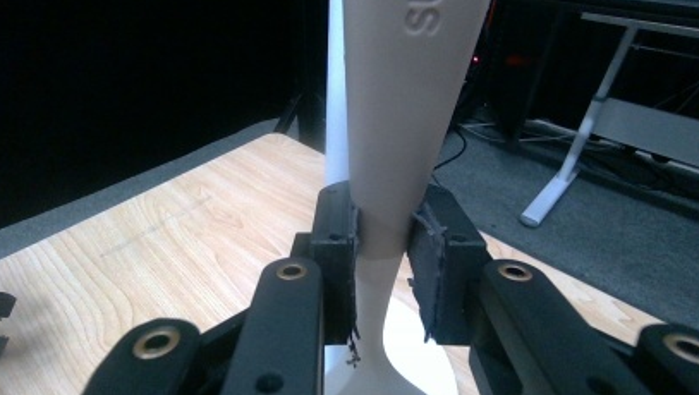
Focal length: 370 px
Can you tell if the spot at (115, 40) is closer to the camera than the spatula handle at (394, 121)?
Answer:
no
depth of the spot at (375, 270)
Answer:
Estimated at 10.2 centimetres.
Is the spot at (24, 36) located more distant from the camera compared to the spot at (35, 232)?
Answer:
no
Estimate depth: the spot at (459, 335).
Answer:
About 8.2 centimetres from the camera.
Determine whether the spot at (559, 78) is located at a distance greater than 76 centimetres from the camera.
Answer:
yes
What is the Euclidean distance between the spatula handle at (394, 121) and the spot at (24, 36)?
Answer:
The distance is about 134.9 centimetres.
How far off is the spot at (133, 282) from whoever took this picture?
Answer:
40.6 centimetres, roughly.
